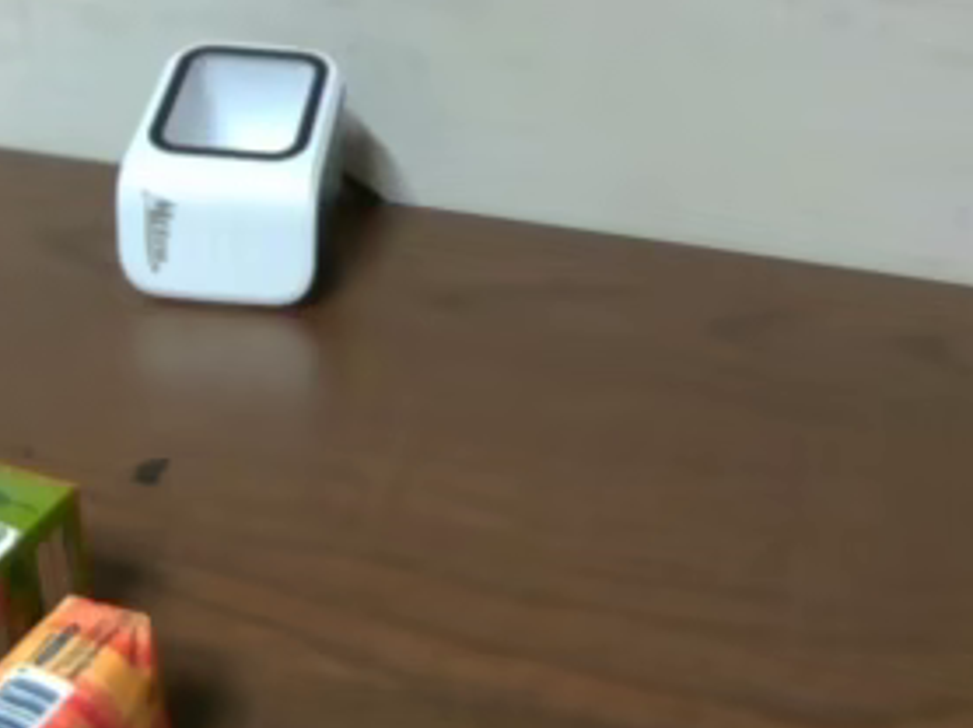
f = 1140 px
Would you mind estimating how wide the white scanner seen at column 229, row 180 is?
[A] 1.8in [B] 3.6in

B

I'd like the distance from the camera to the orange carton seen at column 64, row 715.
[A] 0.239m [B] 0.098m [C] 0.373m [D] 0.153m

A

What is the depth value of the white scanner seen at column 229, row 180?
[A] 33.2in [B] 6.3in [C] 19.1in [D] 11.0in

C

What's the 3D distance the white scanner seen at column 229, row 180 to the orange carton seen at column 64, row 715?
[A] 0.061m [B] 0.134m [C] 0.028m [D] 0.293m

D

